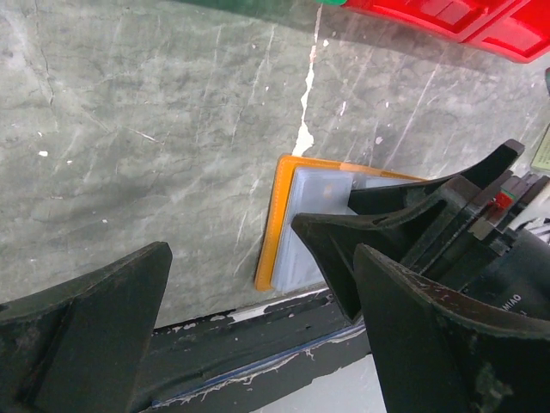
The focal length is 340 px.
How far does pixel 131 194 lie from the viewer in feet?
0.60

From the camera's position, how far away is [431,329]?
0.248ft

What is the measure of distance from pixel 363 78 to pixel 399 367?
0.21 meters

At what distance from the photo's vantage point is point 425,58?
278mm

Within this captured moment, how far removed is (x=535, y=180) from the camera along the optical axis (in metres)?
0.17

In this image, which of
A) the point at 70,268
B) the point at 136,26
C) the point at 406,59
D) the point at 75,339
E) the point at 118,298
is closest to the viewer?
the point at 75,339

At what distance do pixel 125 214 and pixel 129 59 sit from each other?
8.0 cm

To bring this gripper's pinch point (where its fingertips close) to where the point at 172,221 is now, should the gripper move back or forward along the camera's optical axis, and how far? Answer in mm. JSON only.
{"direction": "forward", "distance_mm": 54}

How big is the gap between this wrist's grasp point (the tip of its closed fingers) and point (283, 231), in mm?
100

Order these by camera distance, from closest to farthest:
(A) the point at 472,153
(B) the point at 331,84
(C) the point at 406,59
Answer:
(B) the point at 331,84 < (C) the point at 406,59 < (A) the point at 472,153

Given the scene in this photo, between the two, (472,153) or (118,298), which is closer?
(118,298)

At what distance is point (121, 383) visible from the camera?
0.10 metres

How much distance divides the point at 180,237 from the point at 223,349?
0.11 meters

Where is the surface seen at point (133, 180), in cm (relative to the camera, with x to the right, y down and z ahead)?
(-7.6, -1.5, 18.3)

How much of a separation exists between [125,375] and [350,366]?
332mm

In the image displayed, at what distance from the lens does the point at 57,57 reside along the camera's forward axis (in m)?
0.15

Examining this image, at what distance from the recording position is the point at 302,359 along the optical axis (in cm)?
31.9

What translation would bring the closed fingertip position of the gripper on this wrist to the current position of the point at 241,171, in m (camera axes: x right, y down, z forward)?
(-0.022, -0.043, 0.069)

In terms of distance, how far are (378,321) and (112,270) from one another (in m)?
0.09

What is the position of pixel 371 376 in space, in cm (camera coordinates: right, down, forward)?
(12.4, 21.3, 42.4)

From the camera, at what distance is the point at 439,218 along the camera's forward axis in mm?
153

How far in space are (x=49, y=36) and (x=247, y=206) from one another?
137mm

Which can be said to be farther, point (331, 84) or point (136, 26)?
point (331, 84)

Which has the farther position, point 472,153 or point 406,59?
point 472,153

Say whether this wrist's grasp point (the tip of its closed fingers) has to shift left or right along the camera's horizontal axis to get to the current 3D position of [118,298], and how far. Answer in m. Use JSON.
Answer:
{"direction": "left", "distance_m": 0.048}

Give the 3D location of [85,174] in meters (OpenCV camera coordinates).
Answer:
(-0.095, -0.017, 0.169)

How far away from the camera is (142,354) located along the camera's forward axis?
0.12 metres
